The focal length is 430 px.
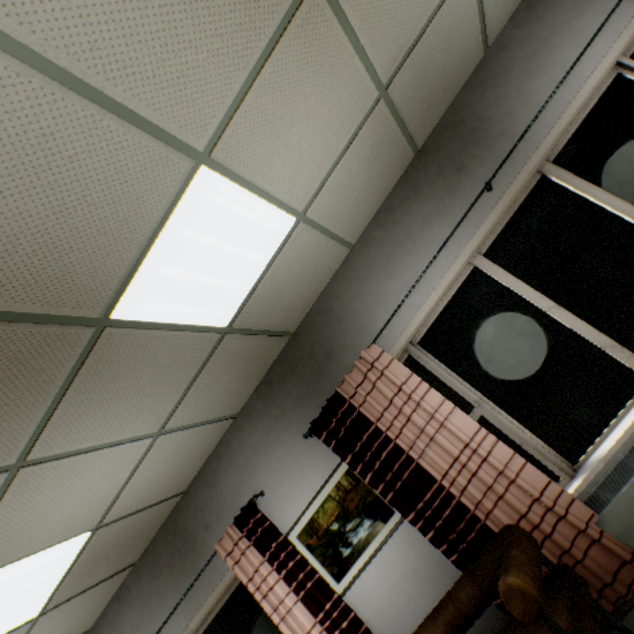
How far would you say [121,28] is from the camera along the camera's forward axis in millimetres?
1579

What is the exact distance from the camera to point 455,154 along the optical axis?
3.58m

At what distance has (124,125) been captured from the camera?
1804 millimetres

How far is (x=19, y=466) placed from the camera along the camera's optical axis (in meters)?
2.64

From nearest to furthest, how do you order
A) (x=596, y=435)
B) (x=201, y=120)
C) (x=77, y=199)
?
(x=77, y=199) → (x=201, y=120) → (x=596, y=435)

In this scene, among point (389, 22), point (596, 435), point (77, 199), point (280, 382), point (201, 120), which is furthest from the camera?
point (280, 382)

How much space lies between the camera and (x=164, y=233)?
2.30 m

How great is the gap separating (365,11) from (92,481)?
3501mm

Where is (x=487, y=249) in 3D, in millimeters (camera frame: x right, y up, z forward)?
(1484, 583, 3572)

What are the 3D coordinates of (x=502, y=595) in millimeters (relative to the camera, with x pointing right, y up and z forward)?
(979, -1453, 2197)

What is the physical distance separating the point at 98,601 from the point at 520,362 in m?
4.80

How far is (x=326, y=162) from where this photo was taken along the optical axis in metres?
2.88

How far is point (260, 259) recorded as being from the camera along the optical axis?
9.92 ft

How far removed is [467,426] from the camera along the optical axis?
3.28m

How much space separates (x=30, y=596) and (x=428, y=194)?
455 cm

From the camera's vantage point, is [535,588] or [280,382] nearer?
[535,588]

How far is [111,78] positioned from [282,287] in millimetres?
1984

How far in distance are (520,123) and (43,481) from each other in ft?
14.0

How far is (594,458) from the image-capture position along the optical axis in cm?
300

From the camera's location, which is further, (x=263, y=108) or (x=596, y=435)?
(x=596, y=435)

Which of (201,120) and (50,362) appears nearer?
(201,120)

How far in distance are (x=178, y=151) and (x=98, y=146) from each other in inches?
14.2

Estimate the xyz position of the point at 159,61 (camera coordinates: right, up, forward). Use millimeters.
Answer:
(-608, 1006, 1736)
